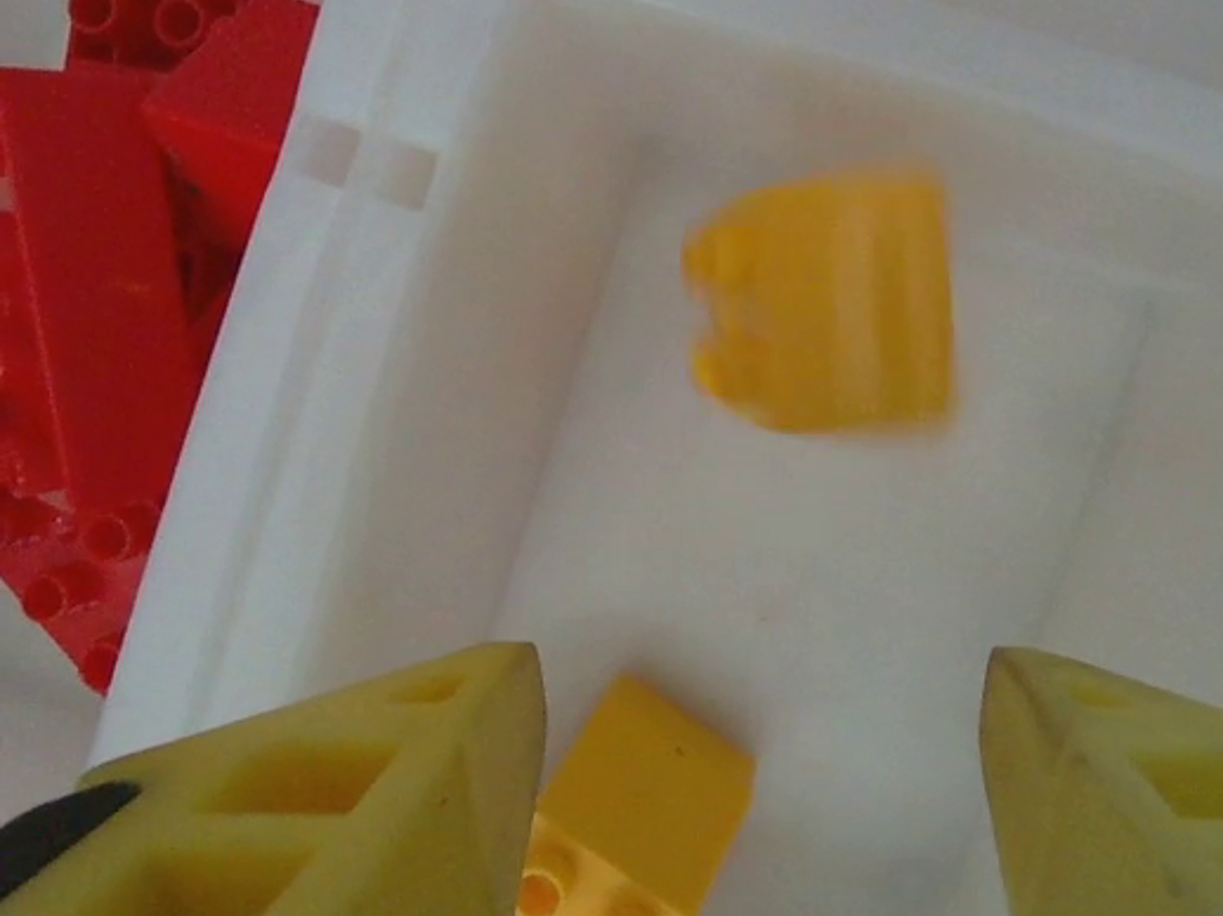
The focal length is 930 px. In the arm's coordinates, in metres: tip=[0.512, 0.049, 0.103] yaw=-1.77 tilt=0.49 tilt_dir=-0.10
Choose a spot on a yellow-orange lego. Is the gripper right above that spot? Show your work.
Yellow-orange lego: at (643, 806)
Where the gripper would land: (785, 547)
Gap right in the image ≈ -0.024 m
Gap up in the image ≈ -0.039 m
Image right, in the arm's axes = (cos(yaw), sin(yaw)) = (cos(-1.77), sin(-1.77)) = (-0.198, -0.980)
Image up, in the arm's axes = (-sin(yaw), cos(yaw)) = (0.980, -0.198)
Move = gap right × image right + gap up × image up = -0.024 × (-0.198, -0.980) + (-0.039) × (0.980, -0.198) = (-0.033, 0.031) m
New position = tip + move = (0.512, 0.049) + (-0.033, 0.031) = (0.479, 0.080) m
Distance to move = √((-0.033)² + 0.031²) = 0.045 m
Lined up (within 0.02 m)? 0.045 ≥ 0.02, so no
